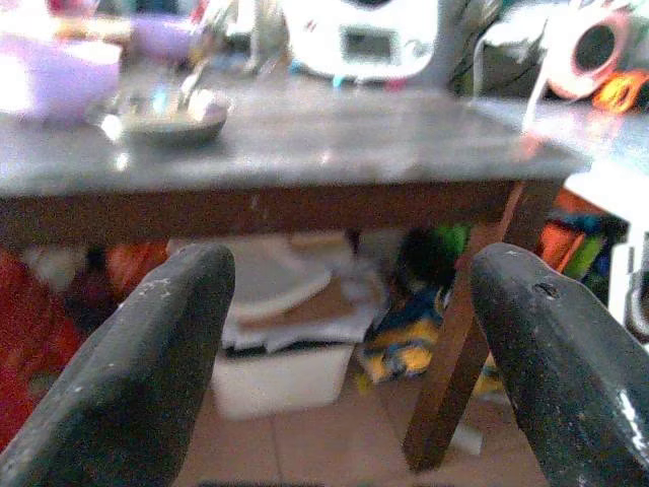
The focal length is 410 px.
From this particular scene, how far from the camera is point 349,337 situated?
86.0 centimetres

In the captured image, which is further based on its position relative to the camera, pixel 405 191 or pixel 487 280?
pixel 405 191

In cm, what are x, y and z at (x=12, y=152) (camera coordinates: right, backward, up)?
(-27.4, -35.6, 7.9)

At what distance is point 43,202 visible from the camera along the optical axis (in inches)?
13.23

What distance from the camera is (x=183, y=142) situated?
381 millimetres

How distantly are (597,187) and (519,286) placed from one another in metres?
0.48

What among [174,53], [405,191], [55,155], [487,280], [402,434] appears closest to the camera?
[487,280]

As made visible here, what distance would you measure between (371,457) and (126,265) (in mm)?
688

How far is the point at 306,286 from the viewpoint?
0.90m

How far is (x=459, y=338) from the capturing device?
64.6 cm

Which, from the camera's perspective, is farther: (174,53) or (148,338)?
(174,53)

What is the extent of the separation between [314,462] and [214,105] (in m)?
0.75

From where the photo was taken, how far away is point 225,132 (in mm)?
444

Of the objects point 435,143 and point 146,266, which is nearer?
point 435,143

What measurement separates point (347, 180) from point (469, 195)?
158 mm

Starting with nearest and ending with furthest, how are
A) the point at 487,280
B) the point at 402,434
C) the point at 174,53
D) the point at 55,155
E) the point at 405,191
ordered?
1. the point at 487,280
2. the point at 55,155
3. the point at 405,191
4. the point at 174,53
5. the point at 402,434

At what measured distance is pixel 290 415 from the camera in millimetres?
952

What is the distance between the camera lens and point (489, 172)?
1.442 ft

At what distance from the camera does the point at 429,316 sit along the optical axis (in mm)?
988

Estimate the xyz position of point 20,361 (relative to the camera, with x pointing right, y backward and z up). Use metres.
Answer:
(-0.413, -0.551, -0.159)

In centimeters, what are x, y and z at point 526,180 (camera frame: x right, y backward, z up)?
(22.9, -47.2, 7.3)

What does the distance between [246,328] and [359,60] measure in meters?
0.55

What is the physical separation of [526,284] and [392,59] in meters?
0.75
